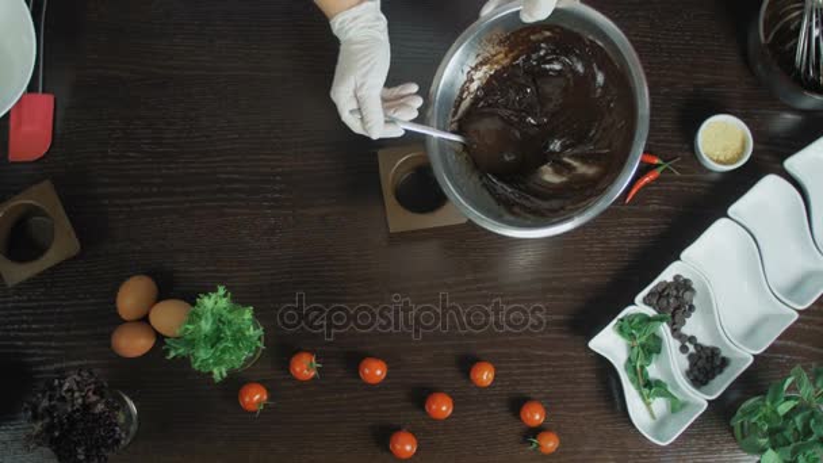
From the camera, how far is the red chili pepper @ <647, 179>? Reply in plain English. That's 106.5 centimeters.
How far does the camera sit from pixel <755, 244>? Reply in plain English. 105.2 centimeters or so.
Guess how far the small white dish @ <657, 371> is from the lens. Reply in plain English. 104.2 centimeters or so.
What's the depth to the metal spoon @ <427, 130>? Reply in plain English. Looks like 96.2 centimeters.
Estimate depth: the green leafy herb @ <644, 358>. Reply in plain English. Maybe 101.5 centimeters.
